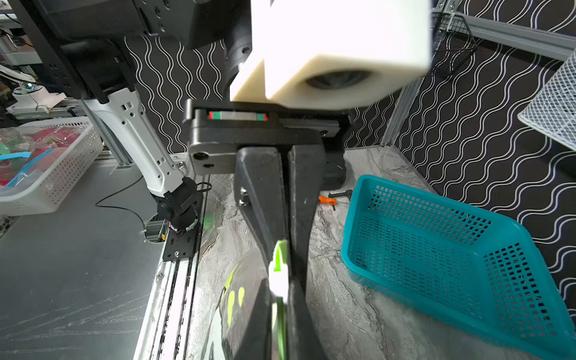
Prompt: Tell me the distance from the viewpoint to the surface at (127, 312). Reply in plain English.
Response: Close to 40.6 cm.

Prompt: How far is it from the surface at (305, 118) over to the surface at (435, 216)? Reply in plain English.
Response: My estimate is 56.1 cm.

Prompt: What depth would a depth sensor at the camera report for the surface at (305, 118)? Reply in plain English.
Response: About 12.5 cm from the camera.

Prompt: What's the z-distance of the surface at (316, 168) from the camera? Reply in plain English.
Response: About 11.1 cm.

Prompt: Determine whether the surface at (274, 269) or the surface at (435, 216) is closer to the camera. Reply in plain English.
Response: The surface at (274, 269) is the nearer one.

Prompt: How far into the scene is the surface at (393, 238), counting from the camera? Reply in plain English.
Response: That's 53.6 cm.

Prompt: In this picture, how far from the camera is the surface at (73, 280)? Reply in plain English.
Response: I'd say 44.2 cm.

Prompt: How far does the surface at (127, 312) sit from the surface at (73, 280)? Reply in plain English.
Response: They're about 15.6 cm apart.

